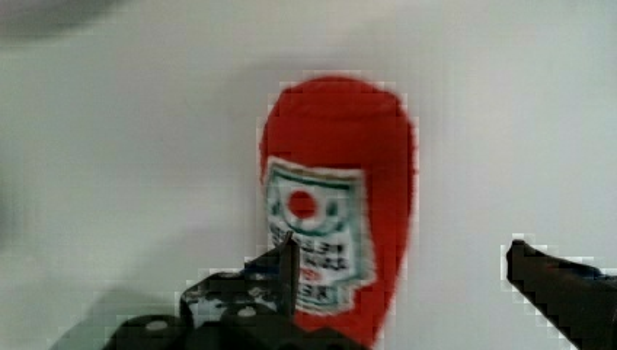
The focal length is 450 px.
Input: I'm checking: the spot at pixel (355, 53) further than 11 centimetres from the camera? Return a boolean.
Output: True
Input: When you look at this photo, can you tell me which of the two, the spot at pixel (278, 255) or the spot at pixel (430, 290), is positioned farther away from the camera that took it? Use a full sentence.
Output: Between the spot at pixel (278, 255) and the spot at pixel (430, 290), the more distant from the lens is the spot at pixel (430, 290).
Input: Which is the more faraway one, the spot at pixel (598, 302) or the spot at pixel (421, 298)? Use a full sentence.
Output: Of the pair the spot at pixel (598, 302) and the spot at pixel (421, 298), the one farther out is the spot at pixel (421, 298).
